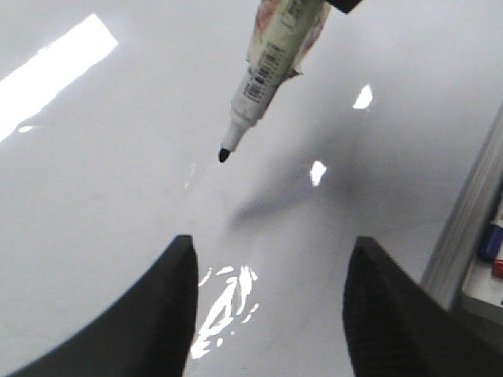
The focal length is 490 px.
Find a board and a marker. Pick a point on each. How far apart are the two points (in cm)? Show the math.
Board: pixel (72, 212), depth ≈ 21.5 cm
Marker: pixel (272, 71), depth ≈ 18.8 cm
Gap in the image plane ≈ 10.4 cm
Depth gap = 21.5 − 18.8 = 2.7 cm
Total distance = √(gap in the image plane² + depth gap²) = √(10.4² + 2.7²) = 10.7 cm
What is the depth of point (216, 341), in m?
0.213
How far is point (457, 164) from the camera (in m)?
0.308
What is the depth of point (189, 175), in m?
0.240
